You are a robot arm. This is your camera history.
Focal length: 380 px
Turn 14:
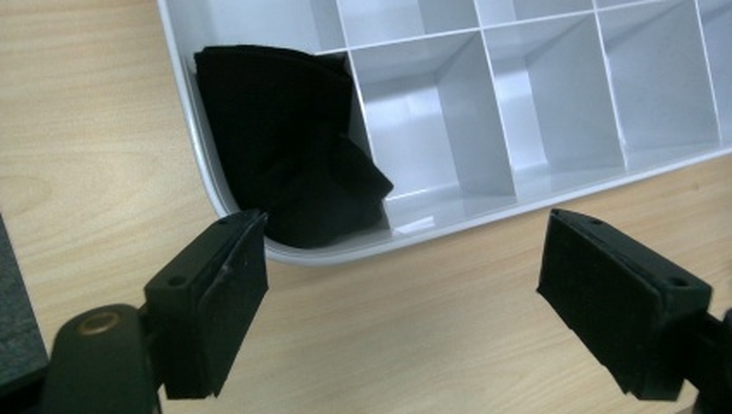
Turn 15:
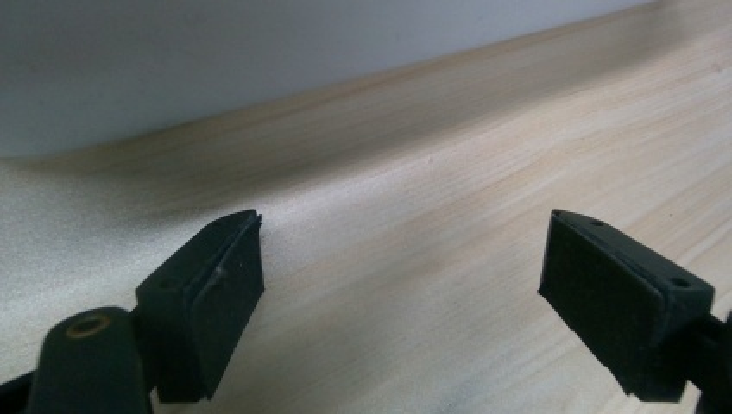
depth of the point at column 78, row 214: 9 cm
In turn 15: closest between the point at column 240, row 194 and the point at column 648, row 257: the point at column 648, row 257
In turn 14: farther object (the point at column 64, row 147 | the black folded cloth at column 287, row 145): the point at column 64, row 147
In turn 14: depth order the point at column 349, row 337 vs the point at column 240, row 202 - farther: the point at column 349, row 337
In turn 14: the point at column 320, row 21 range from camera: 19 cm
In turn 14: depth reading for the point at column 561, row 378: 24 cm
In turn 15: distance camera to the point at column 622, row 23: 17 cm
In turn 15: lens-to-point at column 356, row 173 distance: 12 cm
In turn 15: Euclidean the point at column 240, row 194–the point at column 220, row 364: 5 cm
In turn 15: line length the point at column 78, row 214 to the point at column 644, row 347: 13 cm
